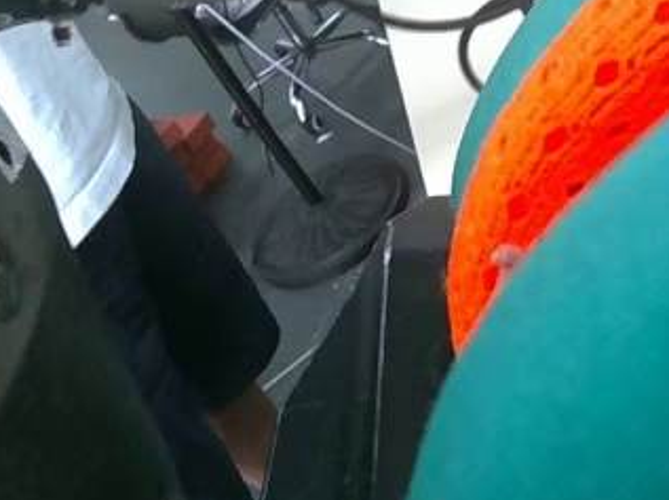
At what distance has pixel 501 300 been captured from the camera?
6.1 centimetres

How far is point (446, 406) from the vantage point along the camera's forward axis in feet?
0.20

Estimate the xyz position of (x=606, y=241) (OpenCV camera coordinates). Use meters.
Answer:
(0.018, -0.001, 0.053)

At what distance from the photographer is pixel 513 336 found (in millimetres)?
57

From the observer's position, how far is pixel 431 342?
0.07m

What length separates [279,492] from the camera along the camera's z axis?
0.225 ft

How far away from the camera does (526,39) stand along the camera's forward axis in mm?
83

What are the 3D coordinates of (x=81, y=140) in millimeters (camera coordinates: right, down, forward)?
(-215, -96, 736)

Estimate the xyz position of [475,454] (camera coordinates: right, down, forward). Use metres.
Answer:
(0.010, 0.014, 0.058)

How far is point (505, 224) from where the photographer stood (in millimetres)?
66

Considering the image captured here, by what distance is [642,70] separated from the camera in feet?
0.20

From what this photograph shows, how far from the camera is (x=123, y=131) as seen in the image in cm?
78.4
